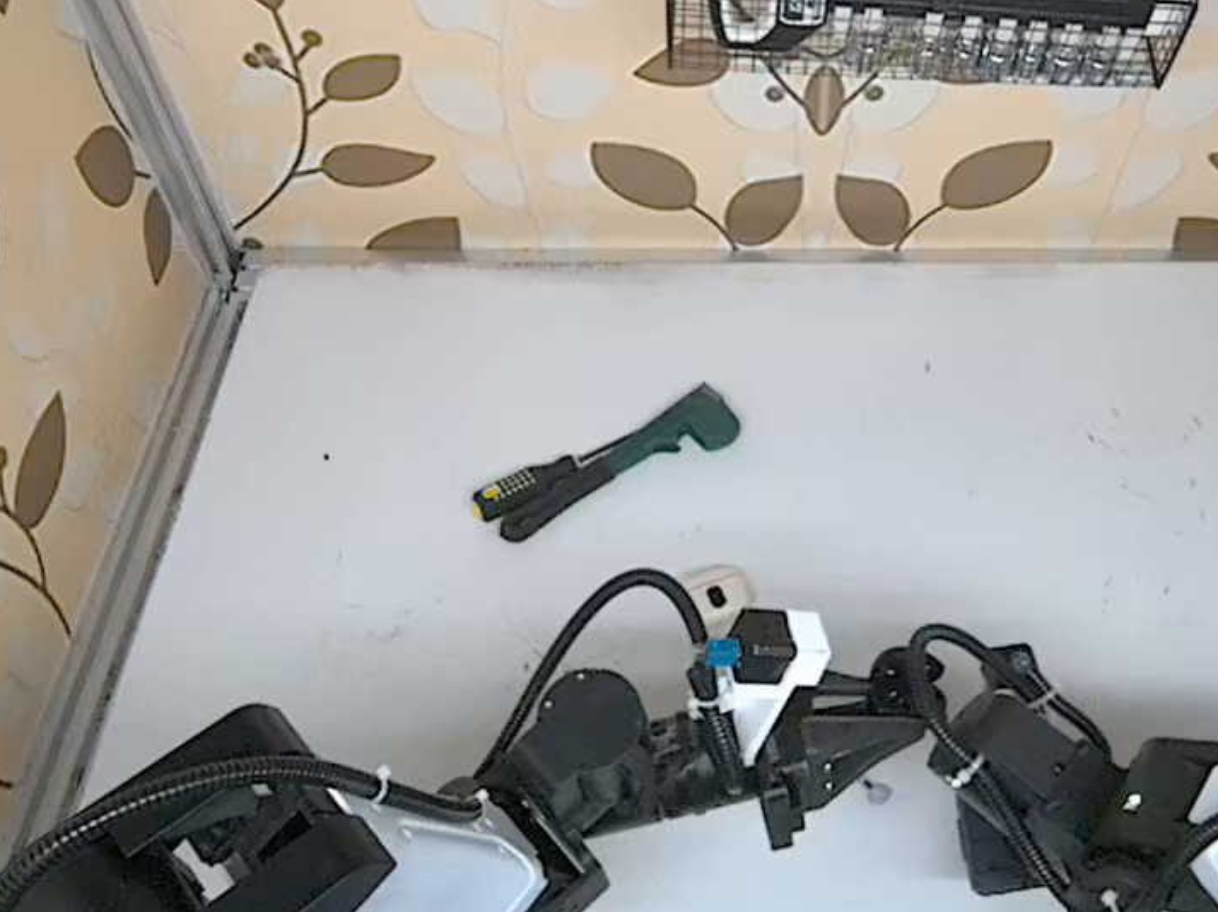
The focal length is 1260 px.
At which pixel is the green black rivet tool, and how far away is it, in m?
(704, 422), 1.086 m
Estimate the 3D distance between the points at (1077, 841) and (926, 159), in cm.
68.5
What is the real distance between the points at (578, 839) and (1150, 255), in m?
0.86
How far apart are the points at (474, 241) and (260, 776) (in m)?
0.81
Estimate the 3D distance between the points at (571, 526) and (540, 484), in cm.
4.4
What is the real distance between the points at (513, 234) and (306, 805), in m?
0.80
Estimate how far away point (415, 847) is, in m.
0.54
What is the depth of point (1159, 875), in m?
0.58
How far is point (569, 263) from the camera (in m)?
1.23
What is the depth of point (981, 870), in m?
0.78
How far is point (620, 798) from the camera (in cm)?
67.5
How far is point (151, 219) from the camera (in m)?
1.16
